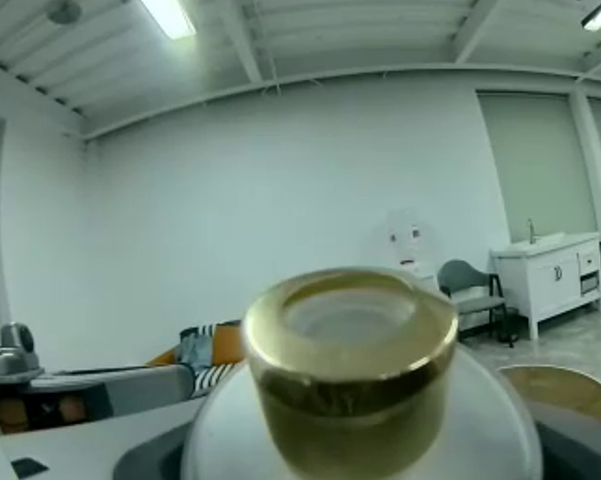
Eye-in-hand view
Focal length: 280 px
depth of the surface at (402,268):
84 in
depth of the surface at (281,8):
70 in
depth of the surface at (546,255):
70 in
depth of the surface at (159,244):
101 in
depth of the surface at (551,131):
95 in
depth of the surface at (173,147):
102 in
